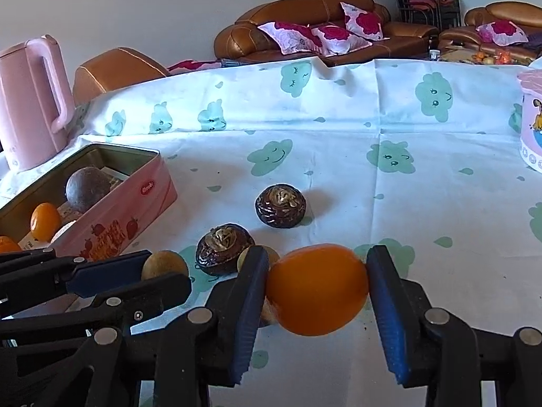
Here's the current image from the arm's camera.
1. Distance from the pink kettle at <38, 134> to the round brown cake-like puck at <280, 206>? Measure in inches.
19.1 inches
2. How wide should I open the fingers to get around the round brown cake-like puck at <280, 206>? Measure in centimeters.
3.9 centimeters
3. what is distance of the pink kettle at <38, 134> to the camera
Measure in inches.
15.6 inches
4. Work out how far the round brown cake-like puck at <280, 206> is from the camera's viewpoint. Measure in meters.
0.234 meters
